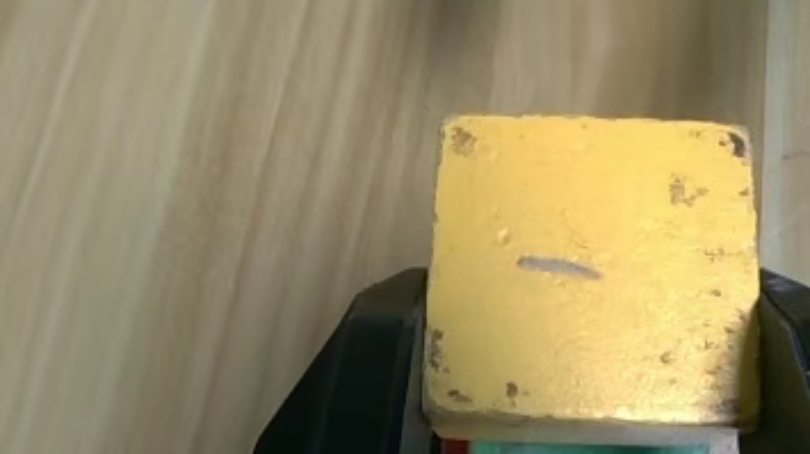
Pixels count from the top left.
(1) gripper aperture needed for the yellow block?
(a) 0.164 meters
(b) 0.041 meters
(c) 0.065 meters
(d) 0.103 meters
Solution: b
